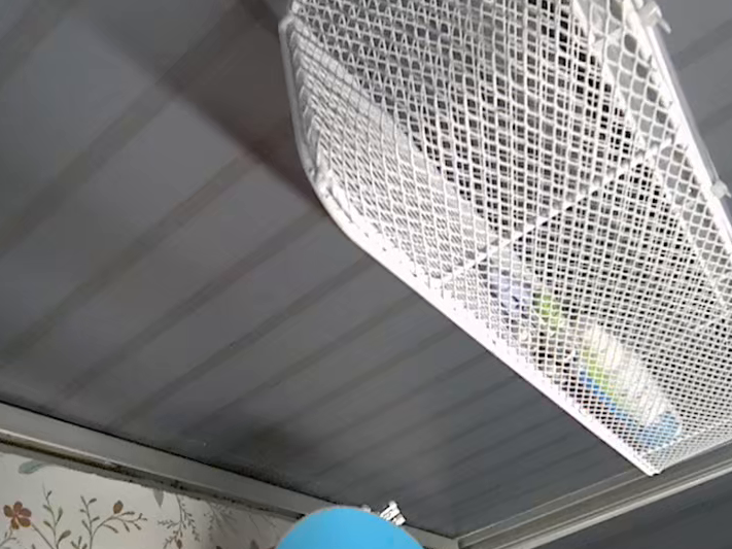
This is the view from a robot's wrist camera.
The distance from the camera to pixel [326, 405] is 606 millimetres.
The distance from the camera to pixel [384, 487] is 776 millimetres.
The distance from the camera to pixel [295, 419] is 619 millimetres.
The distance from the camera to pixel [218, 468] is 668 millimetres.
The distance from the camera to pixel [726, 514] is 806 millimetres.
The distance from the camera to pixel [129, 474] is 564 millimetres.
